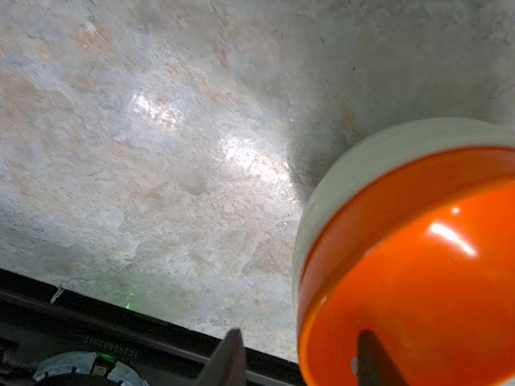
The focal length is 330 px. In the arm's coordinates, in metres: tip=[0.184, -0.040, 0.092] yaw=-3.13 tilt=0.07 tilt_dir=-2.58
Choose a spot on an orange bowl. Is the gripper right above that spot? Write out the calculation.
Orange bowl: at (473, 286)
Spot straight below the gripper: (295, 334)
Gap right in the picture ≈ 0.083 m
Gap up in the picture ≈ -0.027 m, after correcting for the viewing angle (in raw pixels, the point is above the landing spot)
Picture right, in the arm's axes = (cos(yaw), sin(yaw)) = (cos(-3.13), sin(-3.13)) = (-1.000, -0.012)
Picture up, in the arm's axes = (-sin(yaw), cos(yaw)) = (0.012, -1.000)
Move = gap right × picture right + gap up × picture up = 0.083 × (-1.000, -0.012) + (-0.027) × (0.012, -1.000) = (-0.083, 0.026) m
New position = tip + move = (0.184, -0.040) + (-0.083, 0.026) = (0.101, -0.014) m
Distance to move = √((-0.083)² + 0.026²) = 0.087 m
Lined up (within 0.02 m)? 0.087 ≥ 0.02, so no
